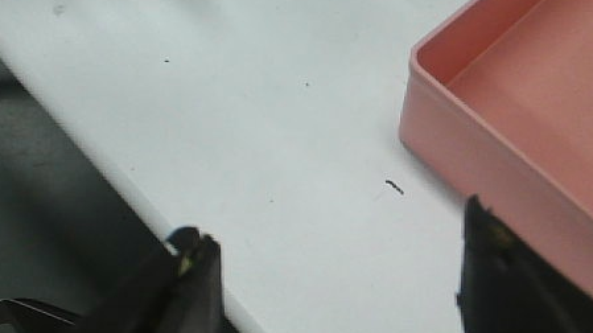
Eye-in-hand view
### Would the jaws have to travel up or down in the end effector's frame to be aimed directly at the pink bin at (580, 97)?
You'd move down.

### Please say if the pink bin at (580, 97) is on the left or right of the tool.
Hmm, right.

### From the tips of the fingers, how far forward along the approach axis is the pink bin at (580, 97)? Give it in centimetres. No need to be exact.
About 37 cm.

